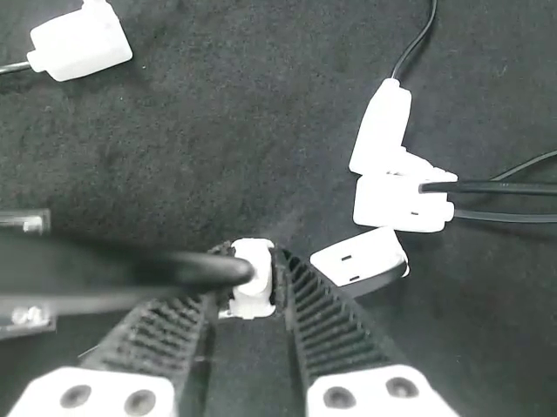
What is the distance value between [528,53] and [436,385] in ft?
0.72

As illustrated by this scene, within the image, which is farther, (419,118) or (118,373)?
(419,118)

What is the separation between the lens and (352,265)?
0.22 metres

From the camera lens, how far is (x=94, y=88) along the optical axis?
24.5 centimetres

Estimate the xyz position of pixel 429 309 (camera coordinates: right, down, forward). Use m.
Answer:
(0.089, 0.060, 0.236)

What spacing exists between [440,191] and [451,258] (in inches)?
1.86

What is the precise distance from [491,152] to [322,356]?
0.22 m

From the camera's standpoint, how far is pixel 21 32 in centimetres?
24.8

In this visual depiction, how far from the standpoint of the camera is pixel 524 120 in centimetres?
25.4

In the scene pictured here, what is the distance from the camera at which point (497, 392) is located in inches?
9.14

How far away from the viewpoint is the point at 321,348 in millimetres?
89

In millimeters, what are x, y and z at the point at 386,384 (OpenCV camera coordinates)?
(21, 34, 78)

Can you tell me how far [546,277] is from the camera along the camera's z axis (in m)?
0.24

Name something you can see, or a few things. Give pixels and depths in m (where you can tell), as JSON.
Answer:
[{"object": "small white plug", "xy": [250, 282]}, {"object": "corded white plug", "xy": [380, 125], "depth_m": 0.225}]

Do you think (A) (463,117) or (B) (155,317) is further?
(A) (463,117)

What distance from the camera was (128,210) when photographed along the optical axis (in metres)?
0.24

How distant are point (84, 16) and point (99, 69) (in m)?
0.03

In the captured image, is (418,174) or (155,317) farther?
(418,174)
